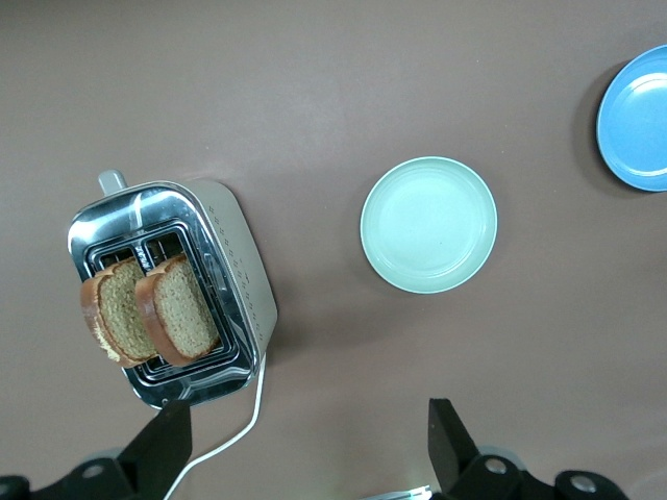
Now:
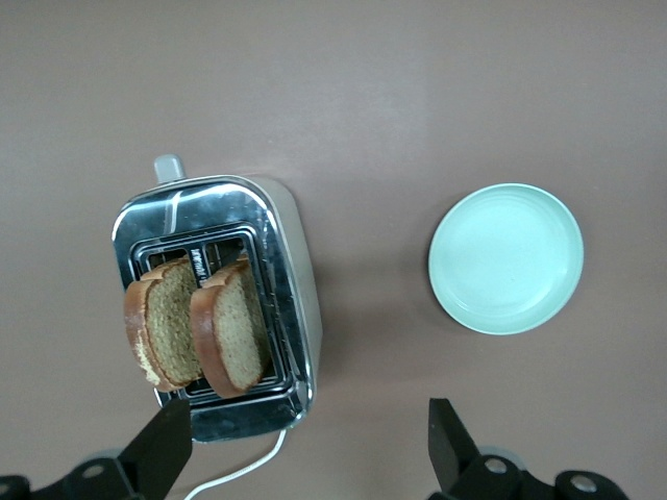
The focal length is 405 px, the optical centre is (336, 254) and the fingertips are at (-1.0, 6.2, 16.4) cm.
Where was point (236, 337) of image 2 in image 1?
[181, 315]
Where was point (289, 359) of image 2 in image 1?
[231, 330]
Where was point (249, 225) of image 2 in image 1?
[180, 220]
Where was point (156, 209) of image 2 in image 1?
[102, 217]
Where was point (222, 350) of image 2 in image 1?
[166, 325]
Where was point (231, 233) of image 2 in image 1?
[167, 229]
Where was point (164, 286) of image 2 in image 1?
[115, 280]
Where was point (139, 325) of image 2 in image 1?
[94, 313]
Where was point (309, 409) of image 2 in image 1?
[257, 370]
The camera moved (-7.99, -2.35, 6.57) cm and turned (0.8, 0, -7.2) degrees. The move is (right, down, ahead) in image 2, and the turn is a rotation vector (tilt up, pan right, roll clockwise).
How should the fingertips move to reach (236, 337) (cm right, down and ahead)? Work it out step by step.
Same point in image 1: (181, 315)
Lens distortion: small
Without the rotation = (181, 315) rotated by (-0.8, 0, 7.2) degrees = (174, 301)
Parallax in x = 174 - 236 = -62 px
Pixels from centre = 174 - 336 = -162 px
Depth = (focal length * move right - pixels from centre * move ahead) / parallax = (405 * (-7.99) - (-162) * 6.57) / (-62) = (-3235.95 - (-1064.34)) / (-62) = -2171.61 / (-62) = 35.0 cm
Right of the camera = (x - centre x) * depth / focal length = (236 - 336) * 35.0 / 405 = -8.6 cm
Down from the camera = (y - centre y) * depth / focal length = (337 - 254) * 35.0 / 405 = 7.2 cm
Offset = (right, down, depth) - fingertips = (-8.6, 7.2, 35.0) - (-1.0, 6.2, 16.4) = (-7.6, 1.0, 18.6) cm
If I closed now, would that point be between the fingertips? no
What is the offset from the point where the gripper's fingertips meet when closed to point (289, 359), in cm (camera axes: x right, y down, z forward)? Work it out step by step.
Same point in image 1: (231, 330)
Lens distortion: small
Without the rotation = (231, 330) rotated by (-0.8, 0, 7.2) degrees = (222, 322)
Parallax in x = 222 - 289 = -67 px
Pixels from centre = 222 - 336 = -114 px
Depth = (focal length * move right - pixels from centre * move ahead) / parallax = (405 * (-7.99) - (-114) * 6.57) / (-67) = (-3235.95 - (-748.98)) / (-67) = -2486.97 / (-67) = 37.1 cm
Right of the camera = (x - centre x) * depth / focal length = (289 - 336) * 37.1 / 405 = -4.3 cm
Down from the camera = (y - centre y) * depth / focal length = (359 - 254) * 37.1 / 405 = 9.6 cm
Offset = (right, down, depth) - fingertips = (-4.3, 9.6, 37.1) - (-1.0, 6.2, 16.4) = (-3.3, 3.4, 20.7) cm
If I closed now, would that point be between the fingertips? no
